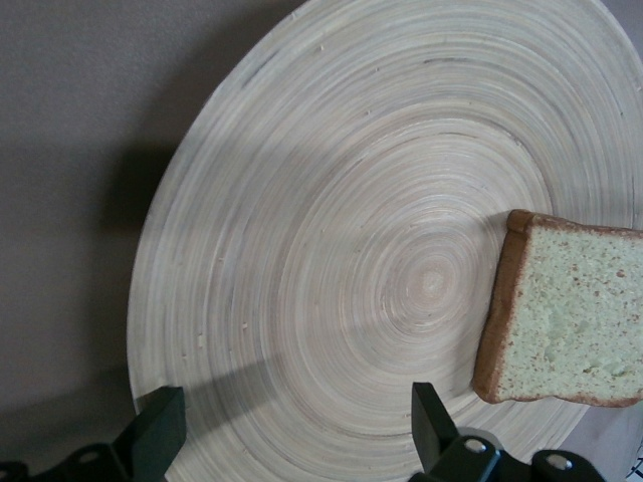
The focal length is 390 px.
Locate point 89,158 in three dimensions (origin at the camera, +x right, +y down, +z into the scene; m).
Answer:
(-0.075, -0.028, 0.123)

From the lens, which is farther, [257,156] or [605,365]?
[605,365]

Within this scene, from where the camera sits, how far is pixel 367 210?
178mm

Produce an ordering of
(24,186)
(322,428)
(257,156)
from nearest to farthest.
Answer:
(24,186), (257,156), (322,428)

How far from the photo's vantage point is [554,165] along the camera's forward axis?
226 millimetres

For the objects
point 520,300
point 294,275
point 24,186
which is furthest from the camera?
point 520,300

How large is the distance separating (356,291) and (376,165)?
6.0 centimetres

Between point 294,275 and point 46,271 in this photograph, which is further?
point 294,275

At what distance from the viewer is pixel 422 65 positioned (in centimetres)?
17.0

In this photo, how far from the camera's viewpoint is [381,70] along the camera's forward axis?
162 mm

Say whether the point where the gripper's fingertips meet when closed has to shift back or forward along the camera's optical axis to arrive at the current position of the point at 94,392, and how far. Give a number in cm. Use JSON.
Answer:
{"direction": "back", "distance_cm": 2.5}

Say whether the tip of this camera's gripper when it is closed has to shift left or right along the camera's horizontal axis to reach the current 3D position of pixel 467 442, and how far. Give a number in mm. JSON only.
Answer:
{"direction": "right", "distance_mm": 49}

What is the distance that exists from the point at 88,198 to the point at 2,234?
25mm

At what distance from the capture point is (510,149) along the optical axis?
0.691ft

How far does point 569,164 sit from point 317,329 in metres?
0.18

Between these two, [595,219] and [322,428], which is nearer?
[322,428]

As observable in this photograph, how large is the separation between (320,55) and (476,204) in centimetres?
11.6

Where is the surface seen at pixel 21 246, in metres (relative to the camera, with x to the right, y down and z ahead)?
(-0.092, 0.000, 0.117)

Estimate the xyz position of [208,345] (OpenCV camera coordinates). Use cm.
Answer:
(-4.5, 3.9, 15.2)

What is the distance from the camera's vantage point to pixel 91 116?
12.1cm

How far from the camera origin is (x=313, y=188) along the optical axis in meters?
0.16

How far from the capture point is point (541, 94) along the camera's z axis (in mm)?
205

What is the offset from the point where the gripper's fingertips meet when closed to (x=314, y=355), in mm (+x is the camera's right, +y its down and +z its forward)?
(6, -10, 19)

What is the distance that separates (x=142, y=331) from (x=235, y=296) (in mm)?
35

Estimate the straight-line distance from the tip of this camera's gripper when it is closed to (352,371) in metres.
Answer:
0.04

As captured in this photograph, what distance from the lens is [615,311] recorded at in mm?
253

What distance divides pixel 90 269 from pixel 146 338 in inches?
1.18
